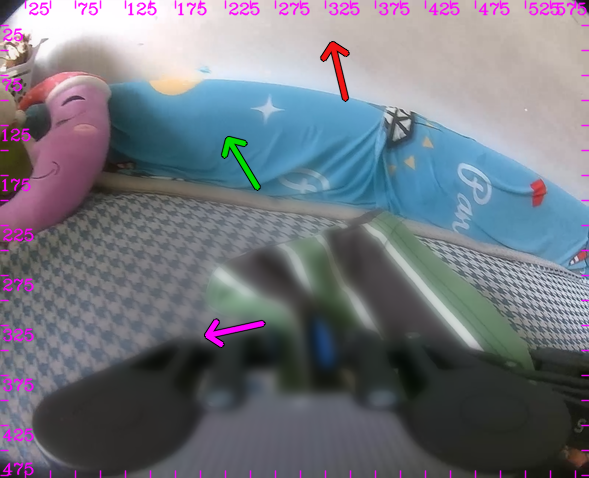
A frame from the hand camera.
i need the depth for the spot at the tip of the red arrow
14.7 inches

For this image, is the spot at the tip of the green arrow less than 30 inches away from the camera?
yes

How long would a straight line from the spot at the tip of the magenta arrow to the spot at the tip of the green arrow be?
11.9 inches

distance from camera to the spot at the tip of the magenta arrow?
9.1 inches

